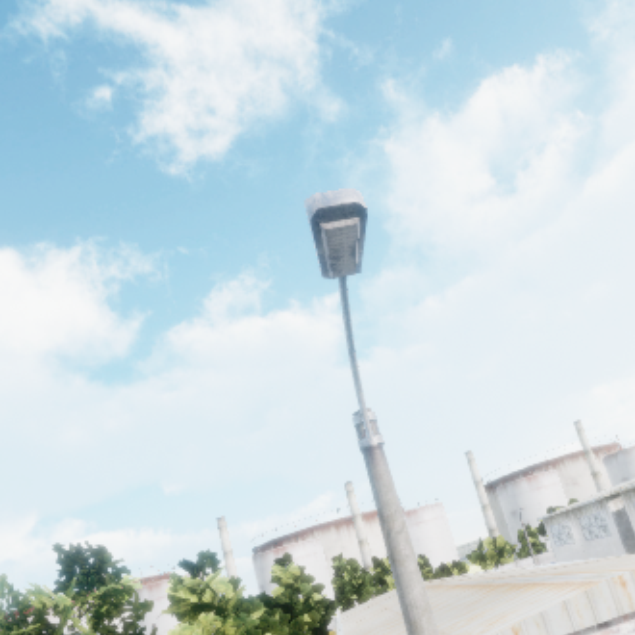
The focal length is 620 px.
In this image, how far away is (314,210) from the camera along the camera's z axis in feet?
17.2

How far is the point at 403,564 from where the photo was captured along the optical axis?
613cm

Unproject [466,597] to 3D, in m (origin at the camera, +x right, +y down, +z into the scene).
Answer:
(5.39, 10.15, 20.46)

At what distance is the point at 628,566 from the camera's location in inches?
545

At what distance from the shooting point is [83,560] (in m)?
11.5

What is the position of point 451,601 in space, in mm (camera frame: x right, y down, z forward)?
(5070, 10780, 21508)

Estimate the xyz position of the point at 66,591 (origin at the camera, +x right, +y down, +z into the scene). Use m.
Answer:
(-4.18, 4.81, 10.96)

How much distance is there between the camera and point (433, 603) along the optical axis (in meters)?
23.8

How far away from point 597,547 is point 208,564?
37.5 metres

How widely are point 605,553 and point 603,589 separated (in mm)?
41333

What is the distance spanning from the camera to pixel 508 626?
11578 millimetres

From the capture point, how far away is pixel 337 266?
5.68m

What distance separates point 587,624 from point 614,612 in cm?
65

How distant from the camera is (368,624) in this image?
28014 millimetres

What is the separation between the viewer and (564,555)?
5487cm
